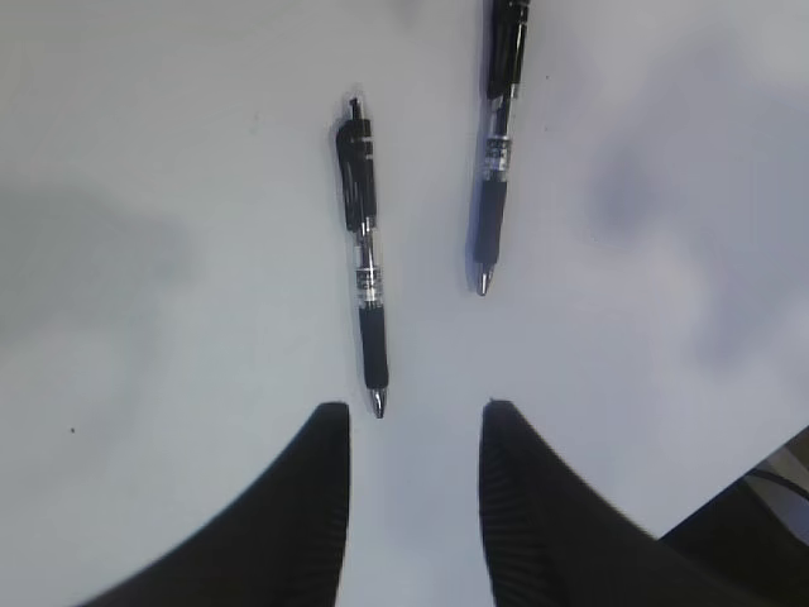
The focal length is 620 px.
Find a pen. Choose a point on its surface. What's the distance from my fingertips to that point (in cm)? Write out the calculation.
Where the fingertips would meet: pixel (417, 445), depth ≈ 12.0 cm
Pen: pixel (355, 146), depth ≈ 27.4 cm
Ahead = object depth - fingertip depth = 27.4 - 12.0 = 15.4 cm
Right of the fingertips ≈ -2.4 cm
Down from the fingertips ≈ -9.2 cm
Straight-line distance = sqrt(ahead^2 + right^2 + down^2) = sqrt(15.4^2 + (-2.4)^2 + (-9.2)^2) = 18.1 cm
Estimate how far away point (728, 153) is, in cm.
30.4
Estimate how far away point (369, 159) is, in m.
0.28
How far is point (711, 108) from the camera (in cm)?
29.9
